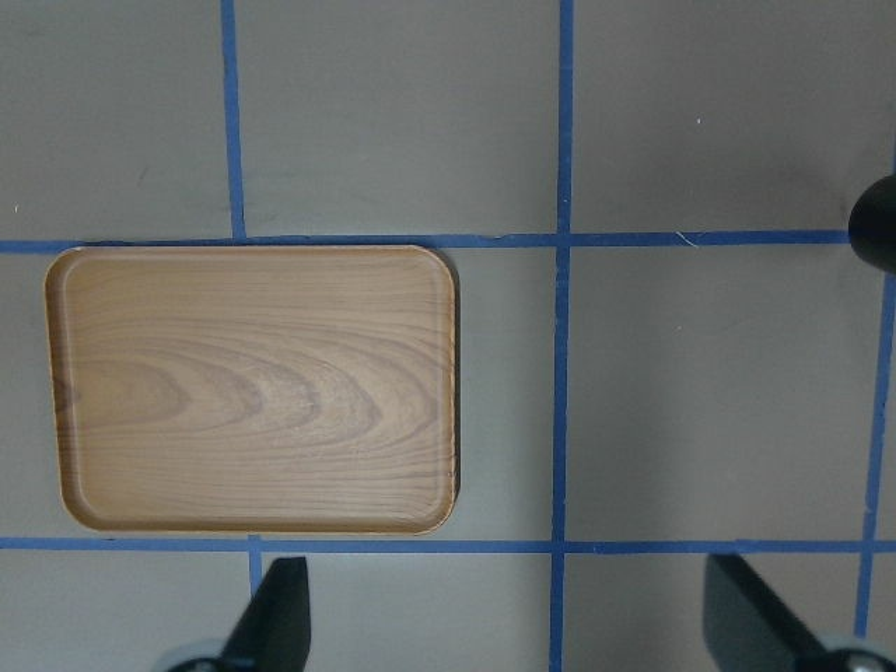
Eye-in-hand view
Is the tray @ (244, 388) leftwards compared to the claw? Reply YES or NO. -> YES
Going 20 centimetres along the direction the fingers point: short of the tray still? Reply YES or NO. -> YES
